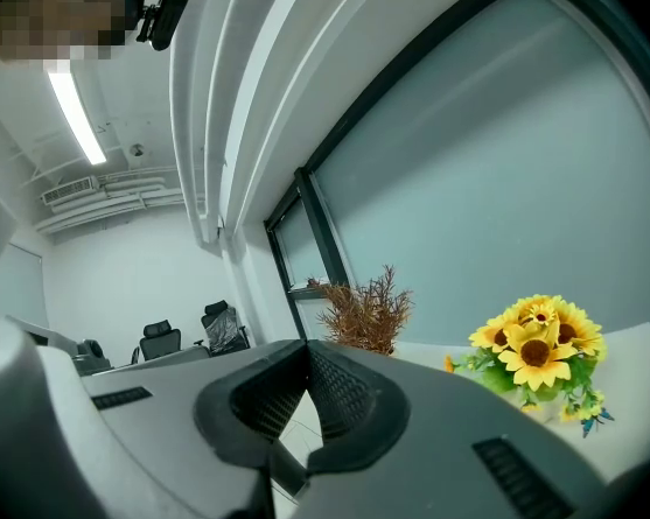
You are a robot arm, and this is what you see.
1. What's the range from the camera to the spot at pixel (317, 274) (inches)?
I'd estimate 56.8 in.
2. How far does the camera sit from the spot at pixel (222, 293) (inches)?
That's 94.7 in.
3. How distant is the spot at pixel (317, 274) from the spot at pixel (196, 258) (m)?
Roughly 2.092 m.
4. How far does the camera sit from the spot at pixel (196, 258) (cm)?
Approximately 230.3 cm.
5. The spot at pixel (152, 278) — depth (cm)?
188.8 cm or so.
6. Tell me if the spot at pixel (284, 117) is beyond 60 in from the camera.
No.
